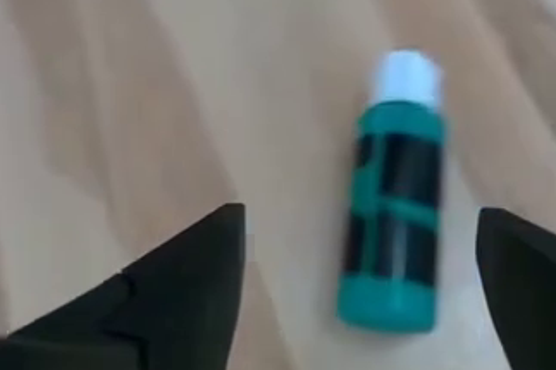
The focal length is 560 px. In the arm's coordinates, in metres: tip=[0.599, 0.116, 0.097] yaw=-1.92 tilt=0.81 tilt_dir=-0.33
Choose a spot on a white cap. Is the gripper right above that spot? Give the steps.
White cap: pixel (408, 76)
Going straight down, the gripper lands at: (345, 296)
Offset right in the picture ≈ 0.024 m
Offset up in the picture ≈ 0.079 m
Picture right, in the arm's axes = (cos(yaw), sin(yaw)) = (cos(-1.92), sin(-1.92)) = (-0.342, -0.940)
Picture up, in the arm's axes = (-sin(yaw), cos(yaw)) = (0.940, -0.342)
Move = offset right * picture right + offset up * picture up = 0.024 * (-0.342, -0.940) + 0.079 * (0.940, -0.342) = (0.066, -0.050) m
New position = tip + move = (0.599, 0.116) + (0.066, -0.050) = (0.665, 0.066) m
Distance to move = sqrt(0.066^2 + (-0.050)^2) = 0.083 m
Lined up (within 0.02 m)? 0.083 >= 0.02, so no
